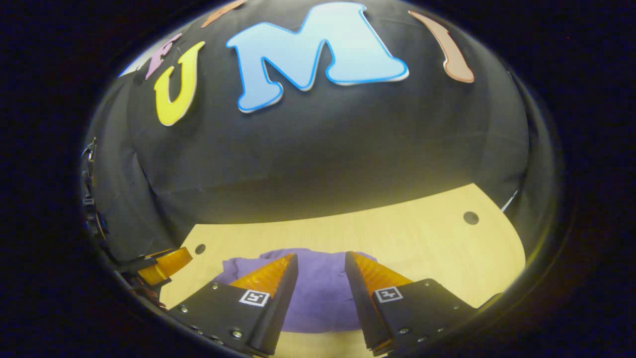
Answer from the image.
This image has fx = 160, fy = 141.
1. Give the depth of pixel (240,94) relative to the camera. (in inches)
11.5 in
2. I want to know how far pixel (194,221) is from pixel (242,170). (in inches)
19.7 in
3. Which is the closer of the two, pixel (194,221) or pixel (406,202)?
Pixel (406,202)
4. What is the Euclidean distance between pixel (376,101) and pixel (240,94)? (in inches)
12.2 in
